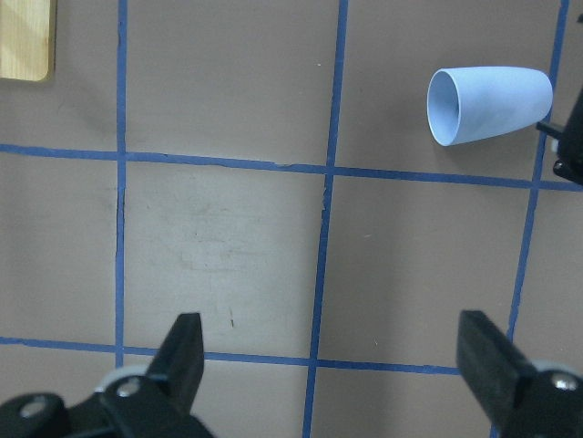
Query: How far away does point (202,23) sit from the point where this was shot, in mm?
Result: Point (202,23) sits about 459 mm away.
Query: Point (287,203) or point (189,359), which one's closer?
Result: Point (189,359) is closer.
Query: From this vantage point, how far off is point (34,287), in mm?
Result: Roughly 506 mm from the viewpoint.
Query: what is distance of point (517,174) to the camera
[mm]
Result: It's 485 mm away.
Query: What's the distance from my viewpoint to point (557,42), in mm?
Result: Depth: 463 mm.
Query: Is point (396,107) at less than 290 mm from the camera? Yes or no?
Result: No
Query: Judging from the image, how far is point (202,23) from point (396,107), in mm?
Result: 230 mm
